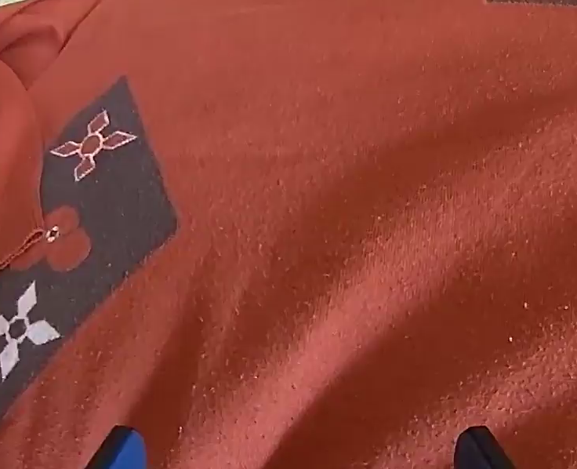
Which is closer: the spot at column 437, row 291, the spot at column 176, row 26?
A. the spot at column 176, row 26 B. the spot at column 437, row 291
B.

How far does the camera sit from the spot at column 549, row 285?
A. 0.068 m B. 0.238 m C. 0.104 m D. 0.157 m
D.

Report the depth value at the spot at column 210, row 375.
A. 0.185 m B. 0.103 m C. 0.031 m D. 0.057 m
A.

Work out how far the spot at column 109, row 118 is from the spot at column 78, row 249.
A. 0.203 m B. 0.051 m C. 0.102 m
C.

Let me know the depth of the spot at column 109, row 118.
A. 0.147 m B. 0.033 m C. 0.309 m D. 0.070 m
C.

